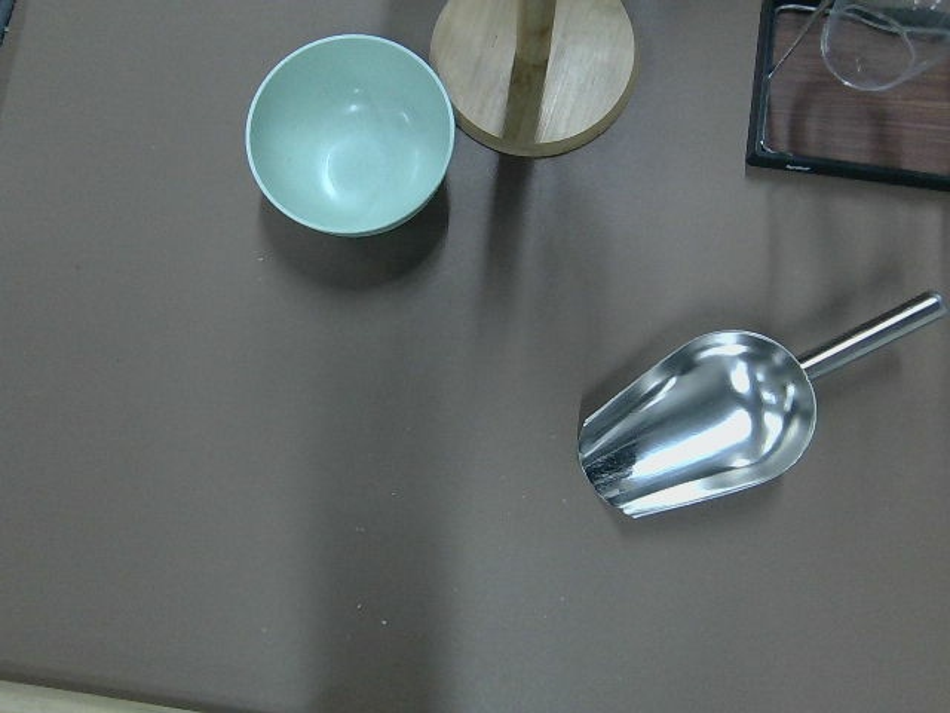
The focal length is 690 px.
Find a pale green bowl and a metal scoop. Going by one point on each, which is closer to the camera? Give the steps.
Pale green bowl: pixel (351, 125), depth: about 48.7 cm
Metal scoop: pixel (717, 419), depth: about 44.0 cm
Depths: 44.0 < 48.7
Closer to the camera: metal scoop
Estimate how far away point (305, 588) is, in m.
0.45
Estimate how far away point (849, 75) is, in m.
0.45
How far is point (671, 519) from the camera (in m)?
0.46
